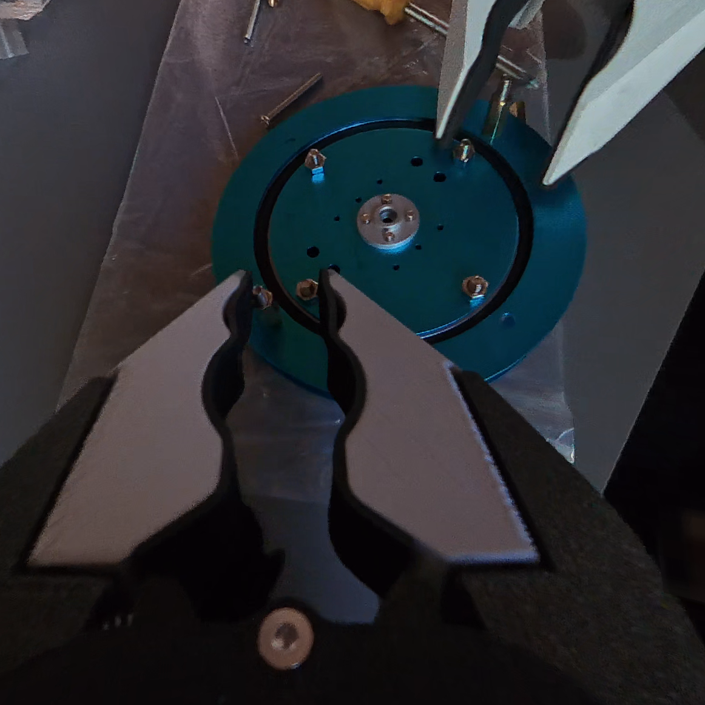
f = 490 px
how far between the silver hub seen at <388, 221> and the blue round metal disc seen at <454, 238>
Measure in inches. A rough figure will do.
Roughly 1 in in a straight line.

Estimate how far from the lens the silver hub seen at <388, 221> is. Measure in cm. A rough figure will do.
The depth is 16 cm.

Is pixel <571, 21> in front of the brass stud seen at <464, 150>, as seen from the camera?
nope

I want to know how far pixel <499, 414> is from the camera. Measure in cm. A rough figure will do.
About 9 cm.

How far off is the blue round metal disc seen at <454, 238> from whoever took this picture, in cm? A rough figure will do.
It's about 16 cm away.

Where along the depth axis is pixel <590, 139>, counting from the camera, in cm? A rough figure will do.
Roughly 15 cm from the viewpoint.

